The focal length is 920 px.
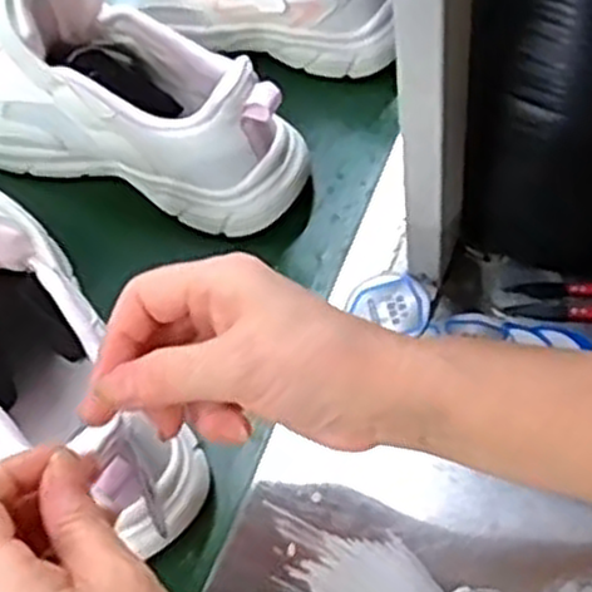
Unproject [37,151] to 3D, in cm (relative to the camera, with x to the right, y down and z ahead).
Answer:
(-15.8, -9.0, 59.8)

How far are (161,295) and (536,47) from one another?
8.25 inches

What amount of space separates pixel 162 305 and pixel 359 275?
0.196 m

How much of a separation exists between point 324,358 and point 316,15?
0.332 m

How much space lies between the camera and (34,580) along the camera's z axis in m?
0.314

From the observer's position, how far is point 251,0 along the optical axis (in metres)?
0.597

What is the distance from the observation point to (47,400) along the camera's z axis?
500mm

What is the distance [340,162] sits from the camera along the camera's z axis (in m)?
0.602

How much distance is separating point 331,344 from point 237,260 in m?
0.052

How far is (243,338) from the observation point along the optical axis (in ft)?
1.105

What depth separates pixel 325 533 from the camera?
45.1 centimetres

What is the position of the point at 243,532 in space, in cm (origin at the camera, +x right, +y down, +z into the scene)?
(-2.5, 11.9, 46.9)

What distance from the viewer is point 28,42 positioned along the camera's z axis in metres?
0.507

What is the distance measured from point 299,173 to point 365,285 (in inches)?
3.43

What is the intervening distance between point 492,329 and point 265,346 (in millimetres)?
204

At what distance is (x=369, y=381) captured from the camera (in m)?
0.336

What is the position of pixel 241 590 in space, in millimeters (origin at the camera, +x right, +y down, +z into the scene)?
(-25, 145, 459)

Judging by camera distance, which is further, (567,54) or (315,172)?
(315,172)

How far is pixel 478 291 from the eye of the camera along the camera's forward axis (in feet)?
1.701
